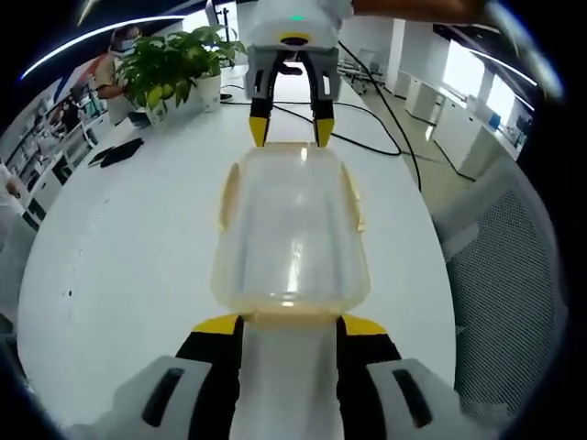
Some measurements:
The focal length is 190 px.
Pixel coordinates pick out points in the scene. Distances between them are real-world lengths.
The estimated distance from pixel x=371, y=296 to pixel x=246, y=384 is 0.152 metres.
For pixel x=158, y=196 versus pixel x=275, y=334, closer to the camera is pixel x=275, y=334.
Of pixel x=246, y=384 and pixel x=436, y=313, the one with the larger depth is pixel x=436, y=313.
